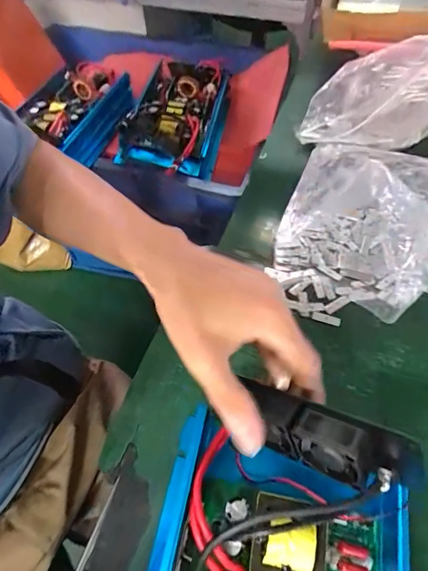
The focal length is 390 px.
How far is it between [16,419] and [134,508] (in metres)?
0.186

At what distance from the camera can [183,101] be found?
0.726 meters

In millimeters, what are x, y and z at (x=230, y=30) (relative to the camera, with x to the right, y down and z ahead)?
(33, -510, 787)

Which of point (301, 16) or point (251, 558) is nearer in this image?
point (251, 558)

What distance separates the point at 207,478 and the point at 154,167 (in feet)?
1.691

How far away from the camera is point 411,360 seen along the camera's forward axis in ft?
1.110

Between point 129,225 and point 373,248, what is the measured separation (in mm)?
245

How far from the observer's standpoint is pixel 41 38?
81.7 cm

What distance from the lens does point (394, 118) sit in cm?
46.1

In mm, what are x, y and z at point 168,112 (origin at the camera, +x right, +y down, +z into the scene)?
(-78, -295, 673)

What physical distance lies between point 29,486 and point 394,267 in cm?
44.0

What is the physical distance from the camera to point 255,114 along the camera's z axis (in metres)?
0.888

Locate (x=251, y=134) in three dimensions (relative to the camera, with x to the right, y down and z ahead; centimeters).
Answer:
(8.5, -34.8, 90.7)

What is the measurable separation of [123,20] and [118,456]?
90.3cm

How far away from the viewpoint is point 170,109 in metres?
0.673

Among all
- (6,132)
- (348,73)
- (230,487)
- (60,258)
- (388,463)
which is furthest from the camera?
(60,258)

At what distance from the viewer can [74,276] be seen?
3.944ft

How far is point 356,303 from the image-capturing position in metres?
0.367

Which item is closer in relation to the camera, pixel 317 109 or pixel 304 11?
pixel 317 109

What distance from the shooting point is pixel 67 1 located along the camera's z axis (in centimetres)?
87.4

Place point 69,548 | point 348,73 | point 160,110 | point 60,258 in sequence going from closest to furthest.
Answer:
point 348,73 < point 69,548 < point 160,110 < point 60,258

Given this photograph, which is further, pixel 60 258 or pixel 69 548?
pixel 60 258

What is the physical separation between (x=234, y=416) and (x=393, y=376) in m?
0.172
